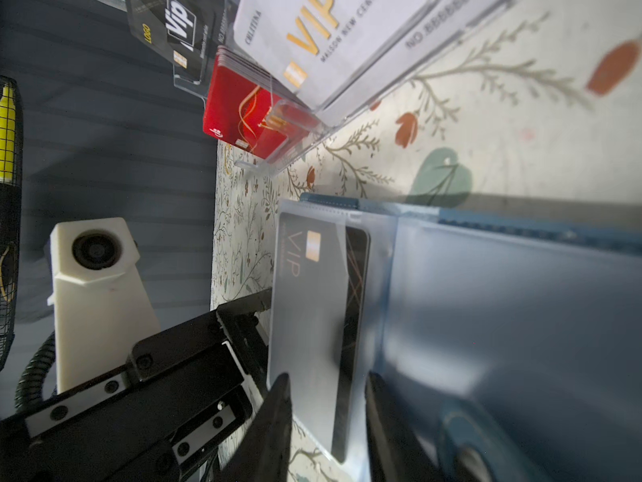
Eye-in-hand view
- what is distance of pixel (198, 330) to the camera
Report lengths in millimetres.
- Depth: 175 mm.
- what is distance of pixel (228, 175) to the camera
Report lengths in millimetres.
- Depth: 426 mm.
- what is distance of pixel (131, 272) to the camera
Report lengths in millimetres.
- Depth: 170 mm.
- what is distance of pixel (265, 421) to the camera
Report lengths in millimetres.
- Depth: 74 mm.
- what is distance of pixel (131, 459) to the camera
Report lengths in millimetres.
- Depth: 131 mm.
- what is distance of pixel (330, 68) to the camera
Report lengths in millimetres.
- Depth: 105 mm.
